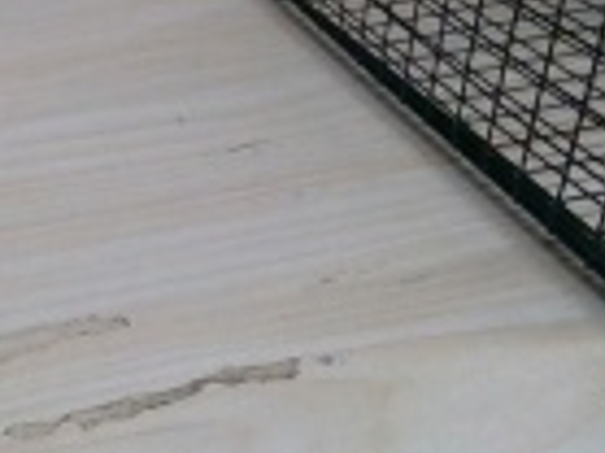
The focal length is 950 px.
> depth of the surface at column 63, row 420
That's 7.2 in.
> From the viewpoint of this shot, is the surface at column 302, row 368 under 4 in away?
no
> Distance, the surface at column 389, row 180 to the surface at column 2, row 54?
Straight line: 5.5 in.
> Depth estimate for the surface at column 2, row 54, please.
12.0 in from the camera.
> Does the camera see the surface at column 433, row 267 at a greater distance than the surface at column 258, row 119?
no
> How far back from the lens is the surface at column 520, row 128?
About 11.2 in from the camera.
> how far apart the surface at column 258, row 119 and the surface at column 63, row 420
Around 4.9 in, point to point.
